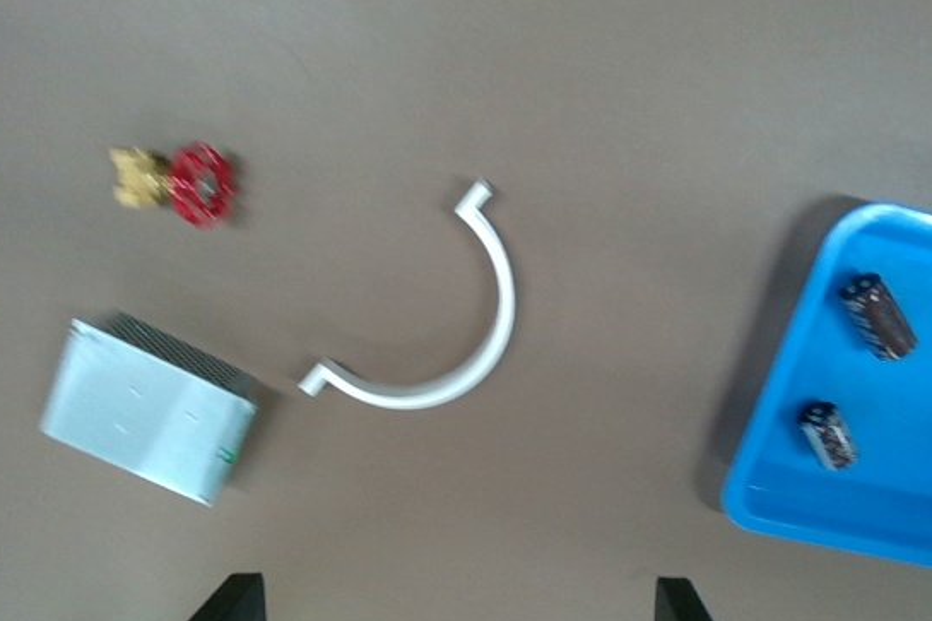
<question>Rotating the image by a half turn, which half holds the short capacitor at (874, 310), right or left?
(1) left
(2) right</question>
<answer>1</answer>
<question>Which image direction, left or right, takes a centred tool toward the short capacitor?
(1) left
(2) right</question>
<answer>2</answer>
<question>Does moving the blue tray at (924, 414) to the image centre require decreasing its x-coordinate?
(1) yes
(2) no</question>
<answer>1</answer>
